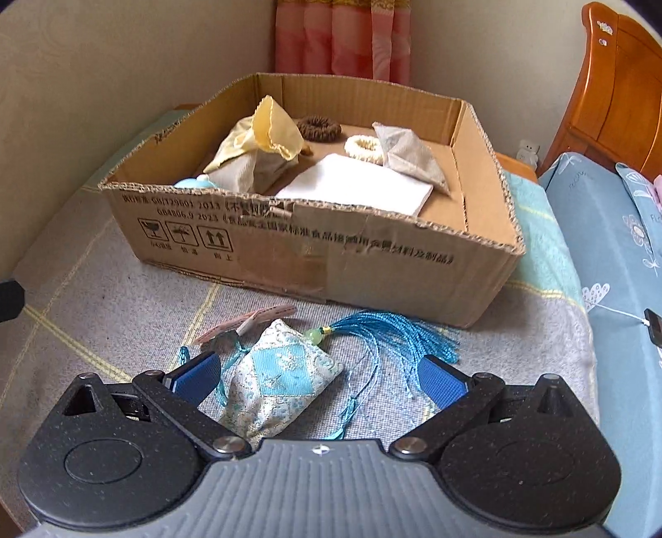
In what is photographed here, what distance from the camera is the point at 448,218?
0.227 meters

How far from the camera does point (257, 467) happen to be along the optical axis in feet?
0.165

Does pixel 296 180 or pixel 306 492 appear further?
pixel 296 180

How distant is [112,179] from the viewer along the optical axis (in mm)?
163

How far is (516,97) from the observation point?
0.808m

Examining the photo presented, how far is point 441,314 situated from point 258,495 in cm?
16.0

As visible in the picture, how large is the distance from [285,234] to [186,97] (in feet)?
1.533

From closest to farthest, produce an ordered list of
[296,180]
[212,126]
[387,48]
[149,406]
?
[149,406] → [296,180] → [212,126] → [387,48]

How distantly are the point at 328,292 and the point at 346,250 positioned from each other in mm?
41

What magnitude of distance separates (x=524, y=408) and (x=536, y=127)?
128.1cm

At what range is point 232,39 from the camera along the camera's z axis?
469mm

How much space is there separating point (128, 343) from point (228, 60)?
59.7 centimetres

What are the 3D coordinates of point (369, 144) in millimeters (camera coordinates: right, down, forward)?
(48, -140, 283)

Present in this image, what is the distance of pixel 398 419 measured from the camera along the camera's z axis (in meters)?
0.159

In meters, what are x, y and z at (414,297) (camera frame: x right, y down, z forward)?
(0.053, 0.007, 0.172)

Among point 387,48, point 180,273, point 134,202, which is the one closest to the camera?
point 134,202

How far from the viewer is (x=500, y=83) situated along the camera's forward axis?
79.2cm

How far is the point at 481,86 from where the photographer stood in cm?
83.1

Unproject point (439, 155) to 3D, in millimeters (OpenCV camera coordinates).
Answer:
(129, -141, 301)

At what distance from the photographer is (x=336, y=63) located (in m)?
0.615

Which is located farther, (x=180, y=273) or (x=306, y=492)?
(x=180, y=273)

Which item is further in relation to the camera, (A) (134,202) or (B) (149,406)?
(A) (134,202)

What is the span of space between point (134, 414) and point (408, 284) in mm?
143
